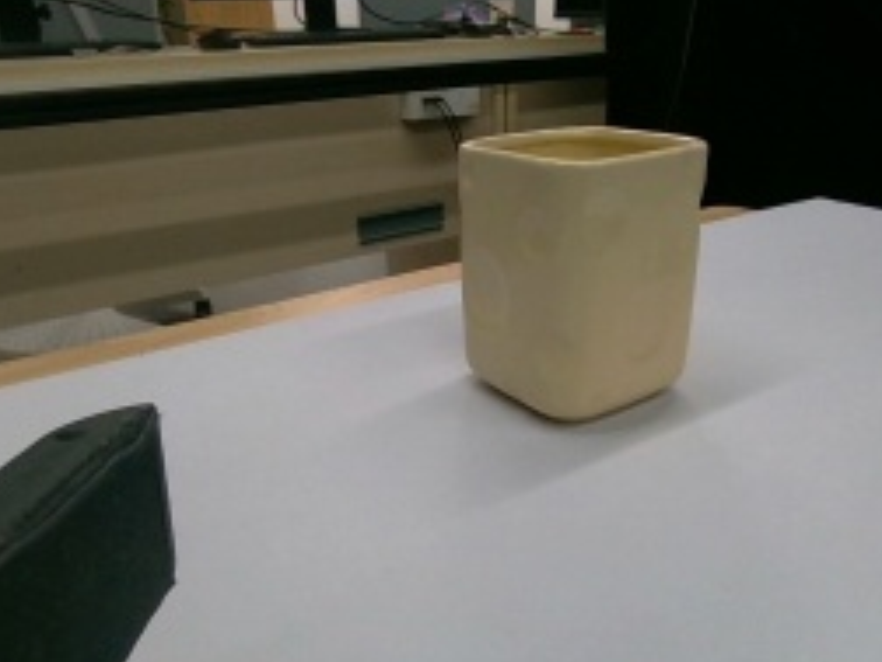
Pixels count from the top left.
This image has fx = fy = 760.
Q: is the cup seen at 579,197 thinner than 50 mm across
A: No
